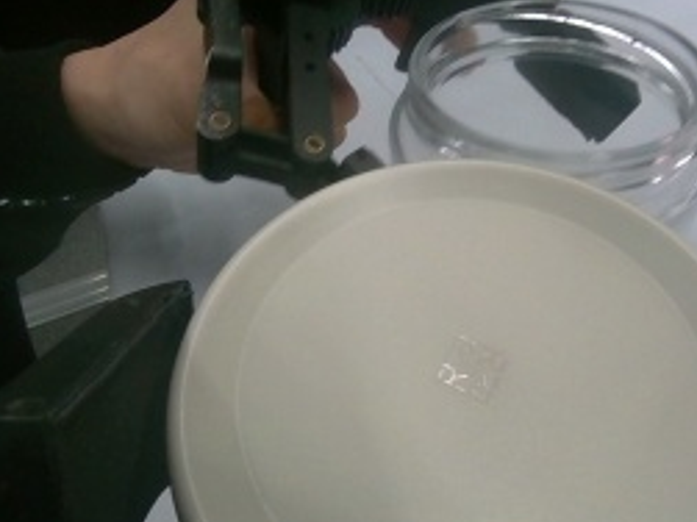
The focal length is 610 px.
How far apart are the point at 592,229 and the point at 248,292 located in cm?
5.2

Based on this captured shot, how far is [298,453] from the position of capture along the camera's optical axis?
0.239 ft

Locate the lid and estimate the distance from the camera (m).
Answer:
(473, 390), 0.076 m

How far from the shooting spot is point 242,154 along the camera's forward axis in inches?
5.99

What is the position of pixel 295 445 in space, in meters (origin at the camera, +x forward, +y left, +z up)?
(0.073, 0.006, -0.022)

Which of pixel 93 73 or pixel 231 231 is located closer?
pixel 93 73

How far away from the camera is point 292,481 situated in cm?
7.1

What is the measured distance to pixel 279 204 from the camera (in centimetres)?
35.6

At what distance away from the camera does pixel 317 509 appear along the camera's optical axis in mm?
69

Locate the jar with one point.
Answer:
[562, 98]

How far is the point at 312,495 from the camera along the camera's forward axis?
0.229 feet

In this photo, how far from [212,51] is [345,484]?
11.1 cm

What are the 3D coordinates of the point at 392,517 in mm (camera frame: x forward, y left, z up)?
(68, -5, -29)

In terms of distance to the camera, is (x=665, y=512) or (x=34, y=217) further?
(x=34, y=217)

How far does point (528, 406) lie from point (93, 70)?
223 millimetres

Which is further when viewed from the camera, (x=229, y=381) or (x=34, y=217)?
(x=34, y=217)

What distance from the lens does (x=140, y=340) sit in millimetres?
77

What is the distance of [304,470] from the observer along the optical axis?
72 mm

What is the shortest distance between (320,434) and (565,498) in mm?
30
